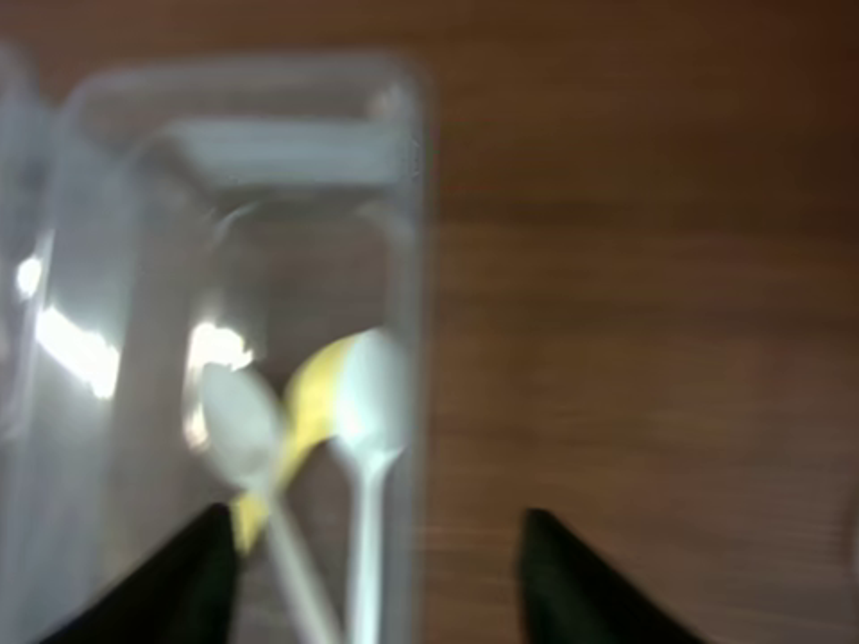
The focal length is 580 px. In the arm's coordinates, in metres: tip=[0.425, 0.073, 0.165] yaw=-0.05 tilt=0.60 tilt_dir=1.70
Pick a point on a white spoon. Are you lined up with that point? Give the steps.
White spoon: pixel (237, 410)
Going straight down, the gripper lands at: (425, 457)
Error right in the image ≈ -0.084 m
Error up in the image ≈ 0.022 m
Image right, in the arm's axes = (cos(yaw), sin(yaw)) = (cos(-0.05), sin(-0.05)) = (0.999, -0.050)
Image up, in the arm's axes = (-sin(yaw), cos(yaw)) = (0.050, 0.999)
Move = error right × image right + error up × image up = -0.084 × (0.999, -0.050) + 0.022 × (0.050, 0.999) = (-0.083, 0.026) m
New position = tip + move = (0.425, 0.073) + (-0.083, 0.026) = (0.342, 0.099) m
Length of the move = √((-0.083)² + 0.026²) = 0.087 m
Lined up (within 0.02 m)? 0.087 ≥ 0.02, so no
